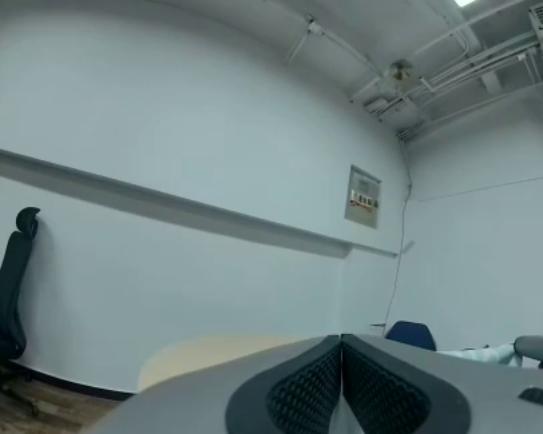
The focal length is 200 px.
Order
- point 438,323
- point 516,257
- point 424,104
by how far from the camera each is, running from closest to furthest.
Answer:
point 516,257 < point 438,323 < point 424,104

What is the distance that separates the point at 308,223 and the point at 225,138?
2.791 ft

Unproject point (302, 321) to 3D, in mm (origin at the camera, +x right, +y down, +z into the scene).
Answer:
(226, 868, 1543)

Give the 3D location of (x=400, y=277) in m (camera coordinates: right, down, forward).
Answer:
(1.335, 0.634, 1.766)

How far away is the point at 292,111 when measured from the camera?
1627mm

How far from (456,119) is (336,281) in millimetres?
2257

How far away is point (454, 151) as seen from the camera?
5.079 feet

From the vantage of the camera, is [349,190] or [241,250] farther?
[349,190]

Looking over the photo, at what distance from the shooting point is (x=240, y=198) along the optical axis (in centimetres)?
138.6

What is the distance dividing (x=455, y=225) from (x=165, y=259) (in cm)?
240.6

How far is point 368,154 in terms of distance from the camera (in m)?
1.884

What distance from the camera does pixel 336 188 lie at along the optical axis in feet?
5.488

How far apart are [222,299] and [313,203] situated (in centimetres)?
98.1

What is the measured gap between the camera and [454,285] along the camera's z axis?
1224mm

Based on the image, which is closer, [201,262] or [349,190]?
[201,262]

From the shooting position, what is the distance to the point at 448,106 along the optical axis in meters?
1.599

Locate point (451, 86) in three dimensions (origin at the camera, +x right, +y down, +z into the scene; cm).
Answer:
(158.2, -135.2, 126.9)

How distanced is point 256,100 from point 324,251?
4.472ft

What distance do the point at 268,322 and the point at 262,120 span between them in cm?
153.3

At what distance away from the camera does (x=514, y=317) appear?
2.200ft

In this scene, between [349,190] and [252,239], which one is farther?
[349,190]

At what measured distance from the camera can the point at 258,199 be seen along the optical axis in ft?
4.683

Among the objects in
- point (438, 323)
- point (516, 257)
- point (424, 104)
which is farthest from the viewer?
point (424, 104)
